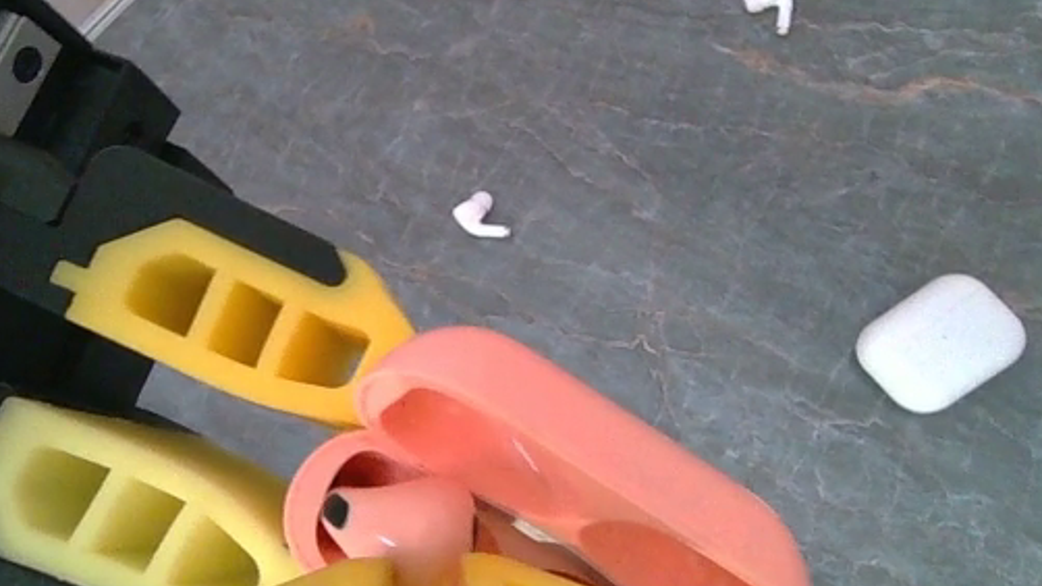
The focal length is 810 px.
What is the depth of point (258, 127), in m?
0.521
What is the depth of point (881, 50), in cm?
40.4
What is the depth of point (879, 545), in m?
0.337
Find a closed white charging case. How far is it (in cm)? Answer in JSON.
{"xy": [939, 341], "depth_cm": 33.7}
